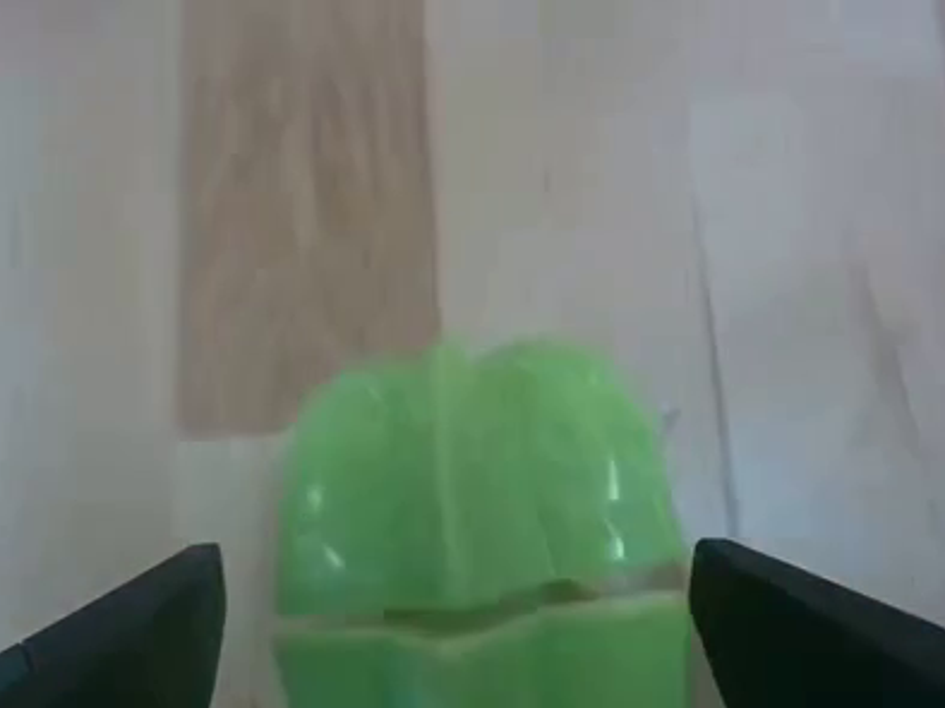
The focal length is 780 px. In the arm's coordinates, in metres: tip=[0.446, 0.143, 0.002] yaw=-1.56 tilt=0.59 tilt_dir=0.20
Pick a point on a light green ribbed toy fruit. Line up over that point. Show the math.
Light green ribbed toy fruit: pixel (483, 639)
Where the gripper would land: (461, 569)
Gap right in the image ≈ 0.003 m
Gap up in the image ≈ -0.009 m
Image right, in the arm's axes = (cos(yaw), sin(yaw)) = (cos(-1.56), sin(-1.56)) = (0.011, -1.000)
Image up, in the arm's axes = (-sin(yaw), cos(yaw)) = (1.000, 0.011)
Move = gap right × image right + gap up × image up = 0.003 × (0.011, -1.000) + (-0.009) × (1.000, 0.011) = (-0.009, -0.003) m
Goal = tip + move = (0.446, 0.143) + (-0.009, -0.003) = (0.437, 0.140) m
Distance to move = √((-0.009)² + (-0.003)²) = 0.009 m
Lined up before the move (within 0.02 m)? 0.009 < 0.02, so yes
